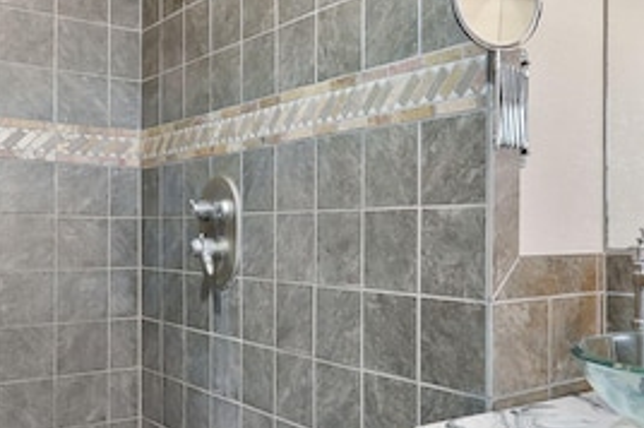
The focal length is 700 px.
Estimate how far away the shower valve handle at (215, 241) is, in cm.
224.4
